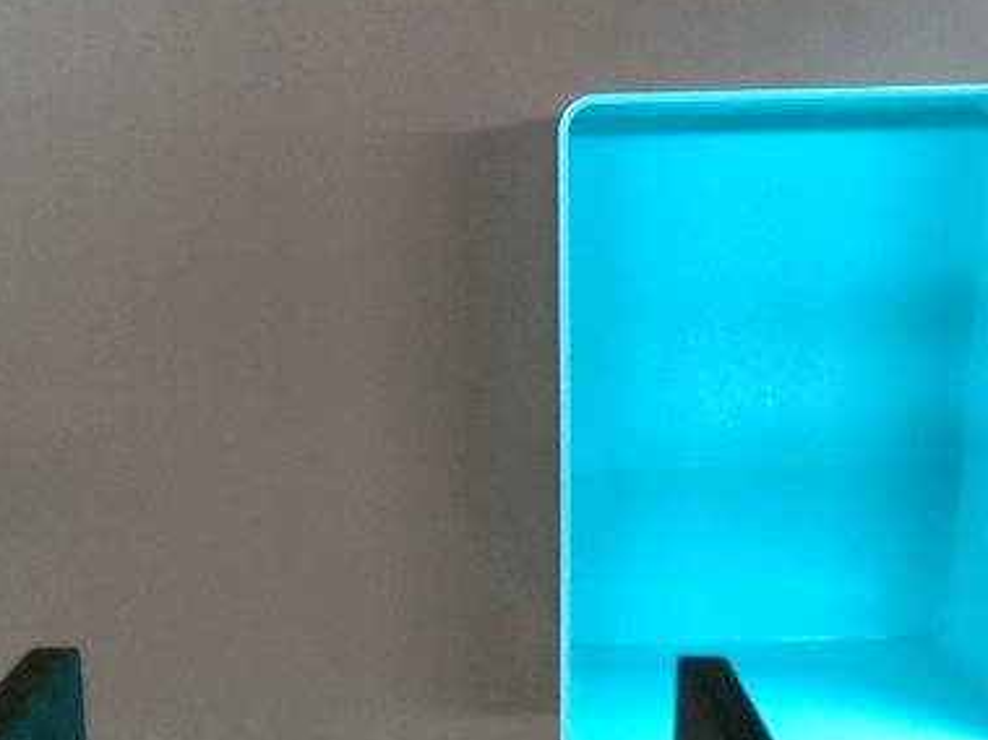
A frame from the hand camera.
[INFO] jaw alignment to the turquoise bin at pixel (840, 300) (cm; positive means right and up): (22, 2)
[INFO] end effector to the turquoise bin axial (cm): 37
